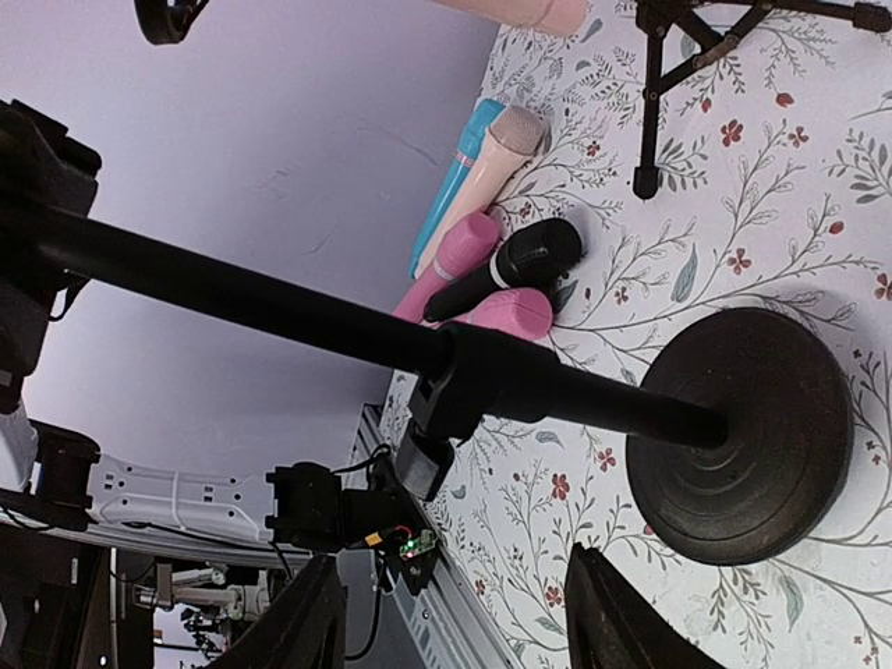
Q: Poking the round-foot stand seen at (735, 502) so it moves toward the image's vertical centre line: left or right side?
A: right
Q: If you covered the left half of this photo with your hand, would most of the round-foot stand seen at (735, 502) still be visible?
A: yes
